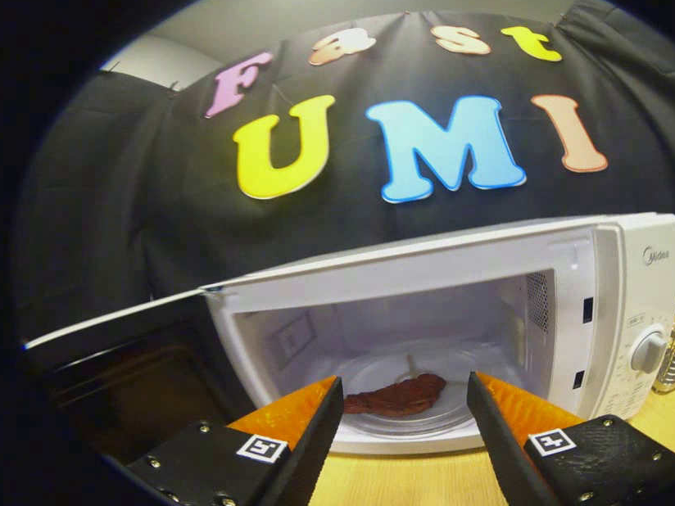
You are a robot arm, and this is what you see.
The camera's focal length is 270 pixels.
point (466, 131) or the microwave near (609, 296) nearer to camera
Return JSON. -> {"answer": "microwave near (609, 296)"}
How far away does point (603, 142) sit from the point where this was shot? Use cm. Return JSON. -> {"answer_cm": 39.0}
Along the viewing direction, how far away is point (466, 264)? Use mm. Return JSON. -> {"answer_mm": 134}
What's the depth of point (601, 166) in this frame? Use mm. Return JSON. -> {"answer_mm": 398}
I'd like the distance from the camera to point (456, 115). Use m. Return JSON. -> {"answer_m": 0.529}
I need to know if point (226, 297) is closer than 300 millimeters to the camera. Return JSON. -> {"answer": true}
